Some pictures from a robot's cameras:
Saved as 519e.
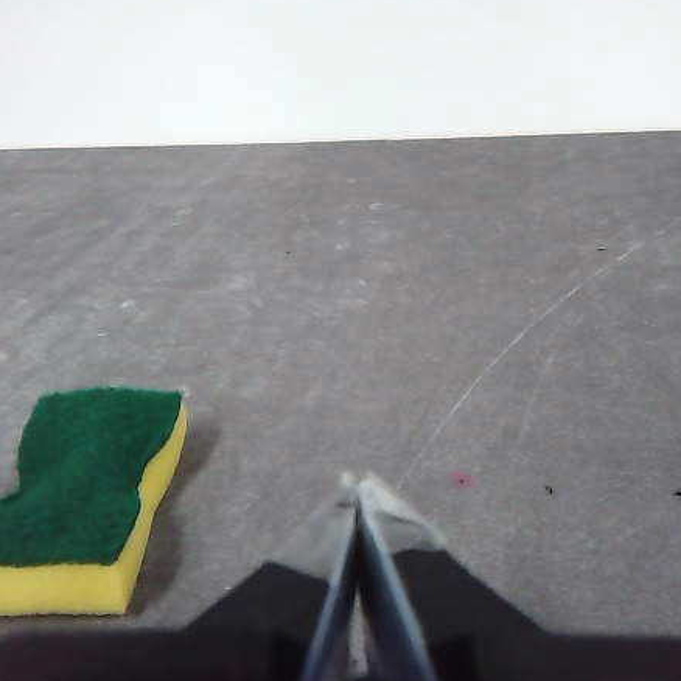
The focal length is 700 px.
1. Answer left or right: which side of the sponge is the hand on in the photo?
right
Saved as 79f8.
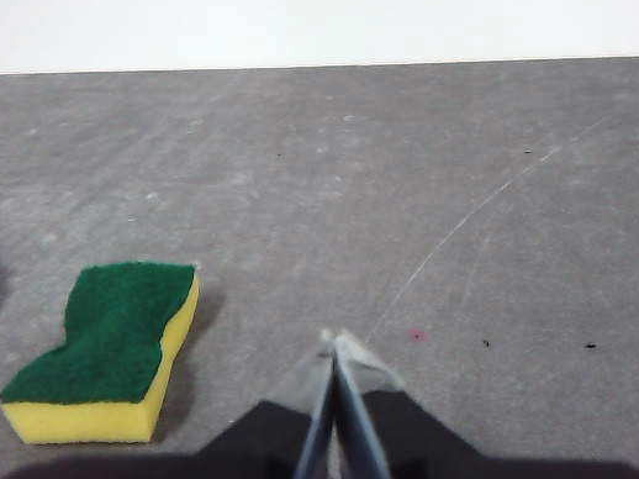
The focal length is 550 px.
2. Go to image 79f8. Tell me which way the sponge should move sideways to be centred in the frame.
right
